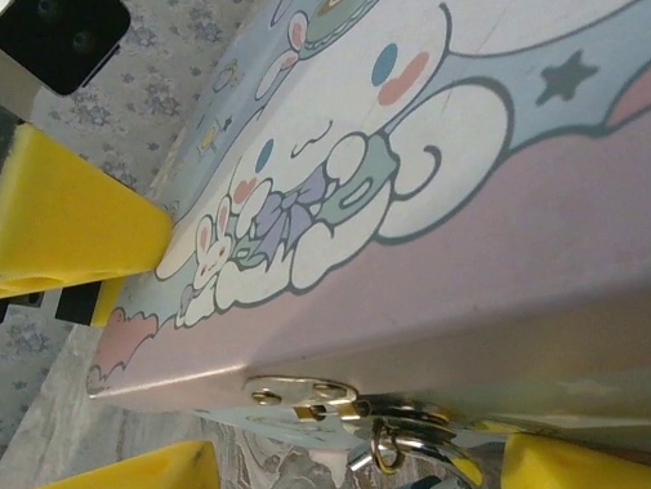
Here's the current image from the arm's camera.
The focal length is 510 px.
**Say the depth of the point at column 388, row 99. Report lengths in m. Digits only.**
0.069

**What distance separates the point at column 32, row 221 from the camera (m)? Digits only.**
0.113

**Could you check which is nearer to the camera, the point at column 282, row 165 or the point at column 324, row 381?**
point at column 324, row 381

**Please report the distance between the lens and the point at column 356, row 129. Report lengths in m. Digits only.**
0.073

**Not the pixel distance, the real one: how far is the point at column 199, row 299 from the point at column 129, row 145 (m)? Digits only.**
0.637

